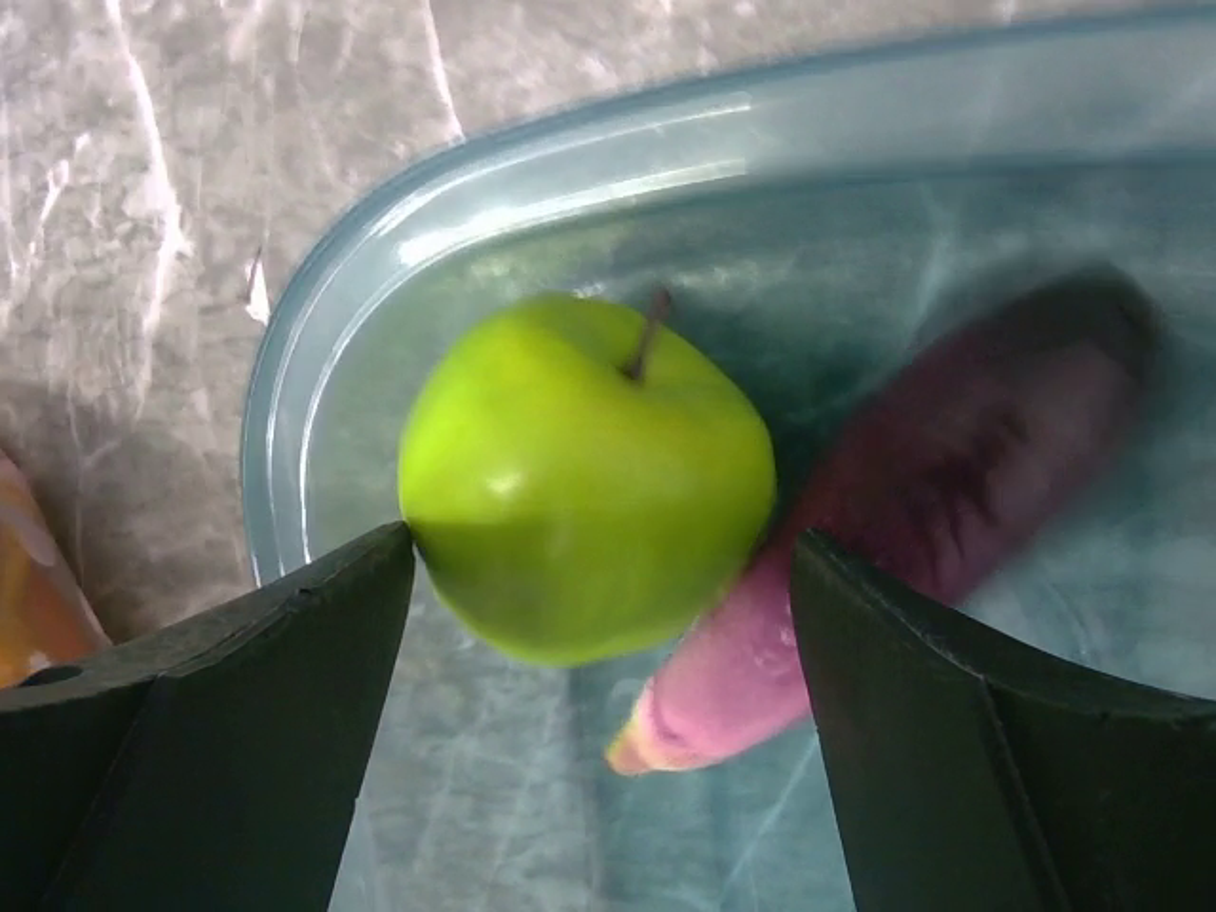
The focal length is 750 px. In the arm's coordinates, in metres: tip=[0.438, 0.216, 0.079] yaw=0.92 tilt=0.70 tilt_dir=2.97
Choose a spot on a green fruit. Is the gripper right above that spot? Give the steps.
Green fruit: pixel (589, 475)
Where the gripper would land: (595, 544)
Error right in the picture: about 0.005 m
Error up in the picture: about 0.019 m
Picture right, in the arm's axes = (cos(yaw), sin(yaw)) = (cos(0.92), sin(0.92)) = (0.606, 0.796)
Picture up, in the arm's axes = (-sin(yaw), cos(yaw)) = (-0.796, 0.606)
Move = error right * picture right + error up * picture up = 0.005 * (0.606, 0.796) + 0.019 * (-0.796, 0.606) = (-0.012, 0.015) m
Target = tip + move = (0.438, 0.216) + (-0.012, 0.015) = (0.426, 0.231) m
Length of the move = sqrt((-0.012)^2 + 0.015^2) = 0.019 m
Lined up (within 0.02 m)? 0.019 < 0.02, so yes
